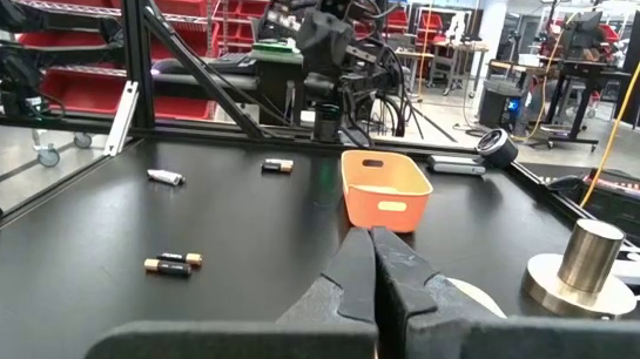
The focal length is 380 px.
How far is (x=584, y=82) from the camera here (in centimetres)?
391.4

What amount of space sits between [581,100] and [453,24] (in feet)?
5.39

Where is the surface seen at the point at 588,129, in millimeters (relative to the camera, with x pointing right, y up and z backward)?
(3134, 580, -4356)

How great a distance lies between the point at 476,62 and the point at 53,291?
16.857 feet

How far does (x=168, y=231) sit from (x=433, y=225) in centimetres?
34.1

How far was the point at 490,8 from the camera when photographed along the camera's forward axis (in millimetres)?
4483

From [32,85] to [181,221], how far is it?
523 mm

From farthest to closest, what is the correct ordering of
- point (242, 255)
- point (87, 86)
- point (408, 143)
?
point (87, 86) → point (408, 143) → point (242, 255)

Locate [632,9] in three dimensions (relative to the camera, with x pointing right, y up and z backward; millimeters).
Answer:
(3453, 1875, -4126)

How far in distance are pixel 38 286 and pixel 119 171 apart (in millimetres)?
282

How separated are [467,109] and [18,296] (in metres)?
4.93

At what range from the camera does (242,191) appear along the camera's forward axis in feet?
1.85

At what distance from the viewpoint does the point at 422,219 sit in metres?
0.53

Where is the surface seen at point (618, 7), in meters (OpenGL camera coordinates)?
(3.324, 1.916, -4.160)

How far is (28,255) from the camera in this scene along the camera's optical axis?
384 millimetres

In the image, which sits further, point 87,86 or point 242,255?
point 87,86

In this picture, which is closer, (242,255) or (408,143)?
(242,255)

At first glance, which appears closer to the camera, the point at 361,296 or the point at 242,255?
the point at 361,296

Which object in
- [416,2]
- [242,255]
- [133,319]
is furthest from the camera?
[416,2]

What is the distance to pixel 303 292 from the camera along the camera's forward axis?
0.36 m

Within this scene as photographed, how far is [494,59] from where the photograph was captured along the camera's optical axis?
4.57m

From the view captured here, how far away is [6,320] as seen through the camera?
0.31 meters

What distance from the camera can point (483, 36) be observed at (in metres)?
4.59
